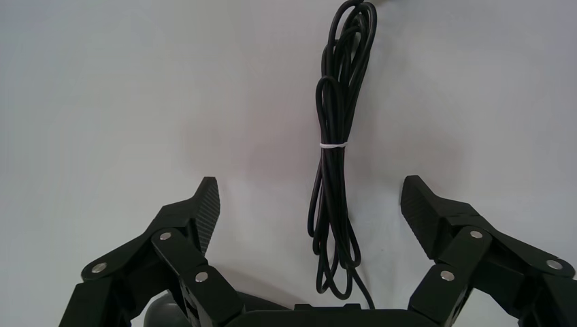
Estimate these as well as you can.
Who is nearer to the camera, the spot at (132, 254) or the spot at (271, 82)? spot at (132, 254)
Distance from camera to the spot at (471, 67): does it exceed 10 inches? No.
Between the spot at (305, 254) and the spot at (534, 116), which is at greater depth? spot at (305, 254)
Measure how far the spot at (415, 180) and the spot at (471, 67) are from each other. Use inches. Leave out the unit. 2.4
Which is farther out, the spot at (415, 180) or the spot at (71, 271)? spot at (71, 271)
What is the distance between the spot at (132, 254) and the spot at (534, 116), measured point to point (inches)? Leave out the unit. 7.2
